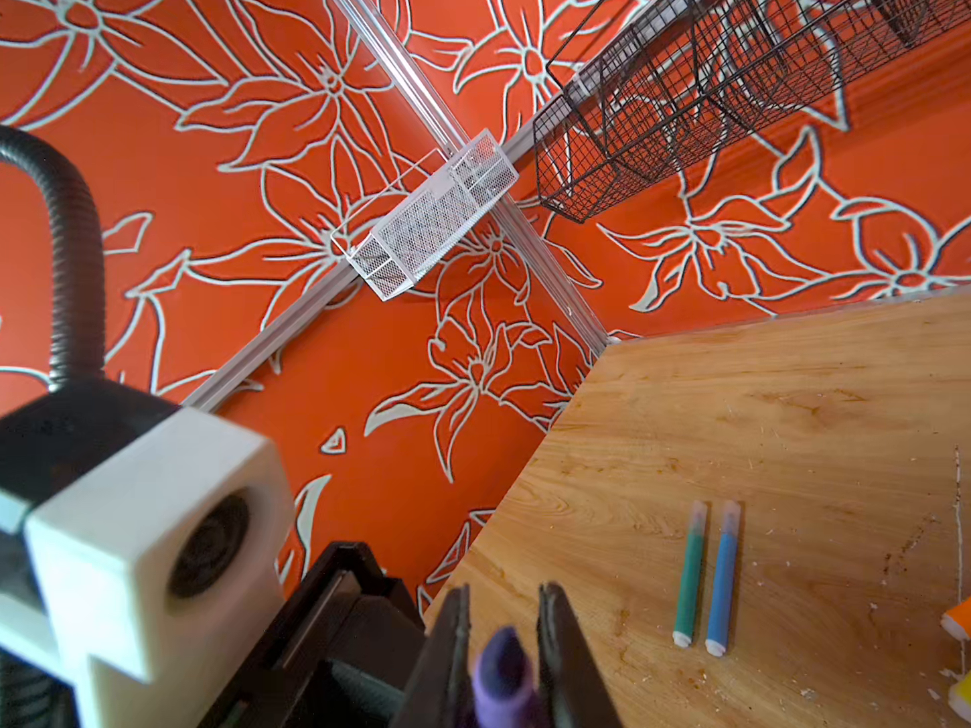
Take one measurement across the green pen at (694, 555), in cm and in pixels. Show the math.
Physical size ~ 13.4 cm
Opposite edges: (681, 647), (702, 502)
Apparent size = sqrt((702 - 681)**2 + (647 - 502)**2) = 147 px
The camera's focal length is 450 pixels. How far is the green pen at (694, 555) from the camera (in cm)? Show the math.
Depth = focal length * physical size / apparent size = 450 * 13.4 / 147 = 41.0 cm
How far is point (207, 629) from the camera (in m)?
0.082
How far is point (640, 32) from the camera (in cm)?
48.4
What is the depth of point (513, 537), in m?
0.657
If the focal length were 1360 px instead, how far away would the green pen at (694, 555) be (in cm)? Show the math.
Depth = focal length * physical size / apparent size = 1360 * 13.4 / 147 = 124.0 cm
